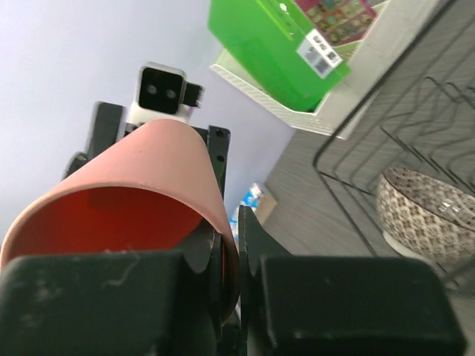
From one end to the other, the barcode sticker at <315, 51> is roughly 0.07 m.
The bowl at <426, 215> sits 0.23 m from the camera.
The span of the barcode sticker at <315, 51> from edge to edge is 0.05 m.
